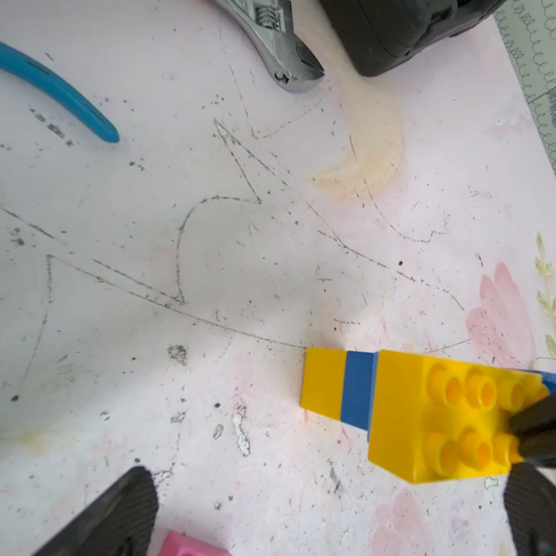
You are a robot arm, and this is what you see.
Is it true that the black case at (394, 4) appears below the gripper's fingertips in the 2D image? No.
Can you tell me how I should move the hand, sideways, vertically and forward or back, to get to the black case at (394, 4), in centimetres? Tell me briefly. I'd say 4.3 cm right, 13.1 cm up and 23.5 cm forward.
